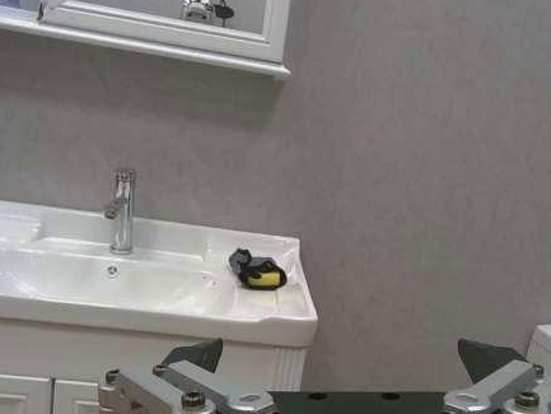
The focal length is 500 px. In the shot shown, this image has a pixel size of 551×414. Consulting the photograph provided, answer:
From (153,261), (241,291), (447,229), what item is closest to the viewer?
(241,291)

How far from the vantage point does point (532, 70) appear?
1.180 m

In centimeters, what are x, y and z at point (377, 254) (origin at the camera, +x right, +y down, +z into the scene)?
(25.9, 12.1, 124.9)

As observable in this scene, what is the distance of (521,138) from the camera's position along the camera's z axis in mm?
1208

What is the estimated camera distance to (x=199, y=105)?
1.172 m

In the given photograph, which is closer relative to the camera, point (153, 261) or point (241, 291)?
point (241, 291)

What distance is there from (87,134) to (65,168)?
95 mm

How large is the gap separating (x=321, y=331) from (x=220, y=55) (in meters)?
0.710

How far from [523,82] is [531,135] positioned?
13.3 cm

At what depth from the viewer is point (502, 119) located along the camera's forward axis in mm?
1199

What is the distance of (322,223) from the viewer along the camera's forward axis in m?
1.231

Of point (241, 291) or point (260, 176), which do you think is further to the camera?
point (260, 176)

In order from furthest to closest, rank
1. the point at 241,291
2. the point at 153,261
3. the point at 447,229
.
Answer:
the point at 447,229, the point at 153,261, the point at 241,291

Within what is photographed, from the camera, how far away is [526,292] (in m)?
1.278

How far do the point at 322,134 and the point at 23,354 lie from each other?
30.01 inches

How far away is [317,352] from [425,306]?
0.310m

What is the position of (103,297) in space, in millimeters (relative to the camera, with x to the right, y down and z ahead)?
(-362, 193, 1073)

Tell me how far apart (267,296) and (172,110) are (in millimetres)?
490

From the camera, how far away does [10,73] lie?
1147 millimetres

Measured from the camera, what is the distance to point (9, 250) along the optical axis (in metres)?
1.081

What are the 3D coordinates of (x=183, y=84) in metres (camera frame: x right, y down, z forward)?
(-0.206, -0.276, 1.164)

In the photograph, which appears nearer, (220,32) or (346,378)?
(220,32)

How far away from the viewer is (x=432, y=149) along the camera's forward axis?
3.966 ft
